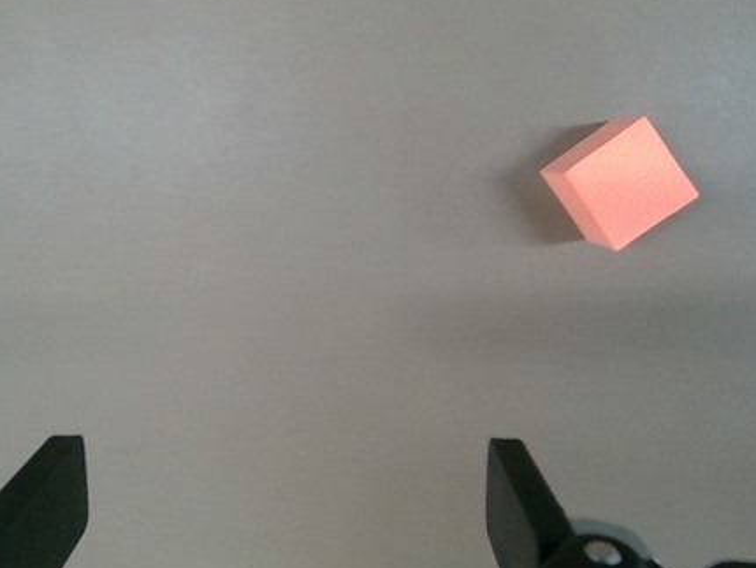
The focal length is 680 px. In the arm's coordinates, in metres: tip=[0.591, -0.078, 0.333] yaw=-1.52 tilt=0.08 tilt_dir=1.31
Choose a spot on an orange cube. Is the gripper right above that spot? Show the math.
Orange cube: pixel (617, 182)
Spot straight below the gripper: (352, 275)
Gap right in the image ~ 0.170 m
Gap up in the image ~ 0.065 m
Image right, in the arm's axes = (cos(yaw), sin(yaw)) = (cos(-1.52), sin(-1.52)) = (0.051, -0.999)
Image up, in the arm's axes = (-sin(yaw), cos(yaw)) = (0.999, 0.051)
Move = gap right * image right + gap up * image up = 0.170 * (0.051, -0.999) + 0.065 * (0.999, 0.051) = (0.074, -0.167) m
Target = tip + move = (0.591, -0.078) + (0.074, -0.167) = (0.665, -0.245) m
Length of the move = sqrt(0.074**2 + (-0.167)**2) = 0.183 m
Lined up (within 0.02 m)? 0.183 >= 0.02, so no
